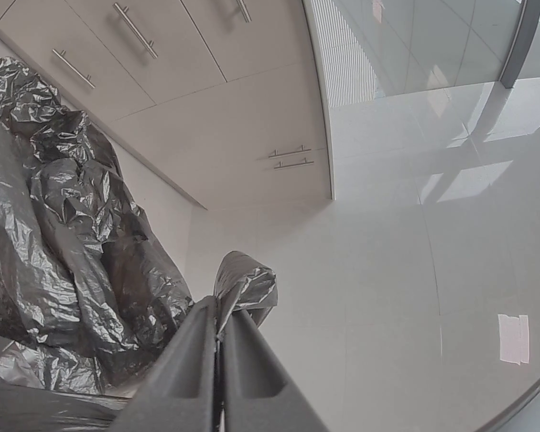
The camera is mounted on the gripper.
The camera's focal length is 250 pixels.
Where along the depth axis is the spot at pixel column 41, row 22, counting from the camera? 29.0 cm.
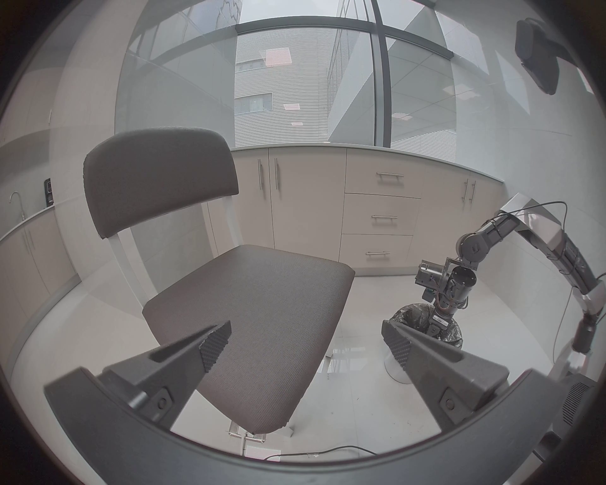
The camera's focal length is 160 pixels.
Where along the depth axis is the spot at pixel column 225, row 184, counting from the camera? 42.6 cm.
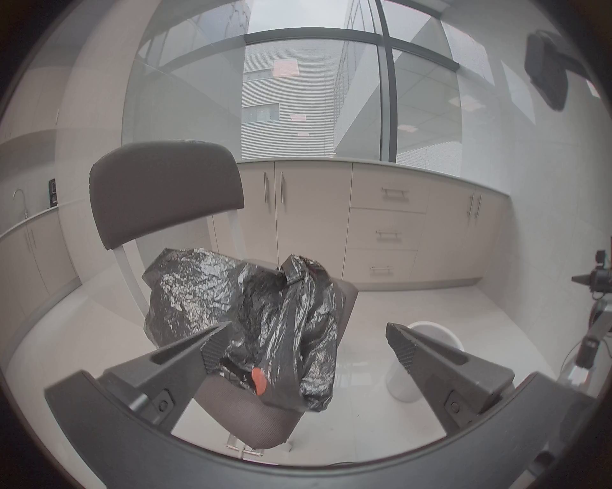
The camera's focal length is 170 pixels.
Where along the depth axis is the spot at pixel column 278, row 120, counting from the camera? 110.2 cm.
